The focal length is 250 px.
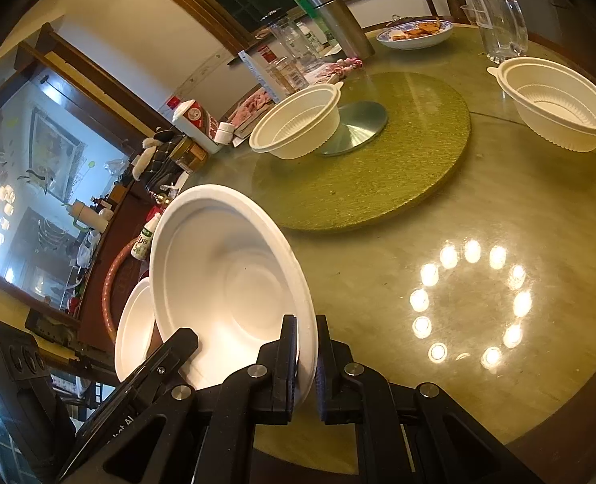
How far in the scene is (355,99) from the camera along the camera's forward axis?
346 mm

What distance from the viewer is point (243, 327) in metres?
0.161

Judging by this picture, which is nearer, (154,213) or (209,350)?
(209,350)

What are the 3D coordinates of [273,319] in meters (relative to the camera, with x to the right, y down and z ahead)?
(-0.015, 0.048, 0.149)

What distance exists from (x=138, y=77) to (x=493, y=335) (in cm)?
235.5

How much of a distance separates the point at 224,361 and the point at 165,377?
45mm

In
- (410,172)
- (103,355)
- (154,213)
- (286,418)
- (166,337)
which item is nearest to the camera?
(286,418)

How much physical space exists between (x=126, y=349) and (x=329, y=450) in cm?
31.4

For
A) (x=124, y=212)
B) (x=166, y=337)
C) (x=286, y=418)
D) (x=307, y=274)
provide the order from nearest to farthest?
(x=286, y=418)
(x=166, y=337)
(x=307, y=274)
(x=124, y=212)

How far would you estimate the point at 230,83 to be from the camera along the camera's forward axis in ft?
4.909

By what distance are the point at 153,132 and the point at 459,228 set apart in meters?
1.975

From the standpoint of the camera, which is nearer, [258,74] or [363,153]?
[363,153]

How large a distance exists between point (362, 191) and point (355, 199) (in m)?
0.011

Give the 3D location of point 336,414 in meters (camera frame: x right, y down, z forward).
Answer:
(0.012, 0.053, 0.062)

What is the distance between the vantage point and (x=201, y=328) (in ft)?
0.534

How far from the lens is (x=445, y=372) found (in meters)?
0.141

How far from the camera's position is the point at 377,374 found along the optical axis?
0.234 feet

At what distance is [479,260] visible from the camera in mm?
165

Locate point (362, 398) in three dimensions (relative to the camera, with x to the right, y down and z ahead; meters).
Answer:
(0.020, 0.047, 0.063)

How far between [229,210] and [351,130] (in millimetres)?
248

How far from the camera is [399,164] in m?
0.237

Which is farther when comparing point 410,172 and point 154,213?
point 154,213

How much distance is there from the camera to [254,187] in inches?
14.66
